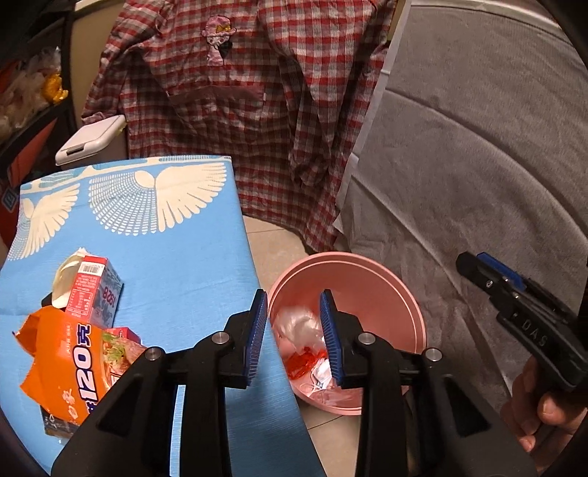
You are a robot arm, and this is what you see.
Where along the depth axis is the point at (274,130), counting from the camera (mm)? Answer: 533 millimeters.
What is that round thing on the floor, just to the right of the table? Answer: It's a pink plastic bin or bucket with some rubbish inside.
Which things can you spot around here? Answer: I can see a table with a blue covering, an orange packet, some small boxes, a pink bin with rubbish in it, red plaid fabric, a large grey cloth and a black gripper.
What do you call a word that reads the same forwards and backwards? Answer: A word like that is called a palindrome.
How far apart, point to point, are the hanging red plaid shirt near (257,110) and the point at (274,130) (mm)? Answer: 69 millimeters.
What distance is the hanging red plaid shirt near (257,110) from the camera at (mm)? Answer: 493 millimeters.
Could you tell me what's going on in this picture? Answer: A black gripper is held out over the edge of a blue-covered table with packets and boxes on it, next to a pink container on a tiled floor, with red plaid fabric draped behind and a grey cloth on the right.
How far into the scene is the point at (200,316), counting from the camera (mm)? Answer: 203 millimeters.
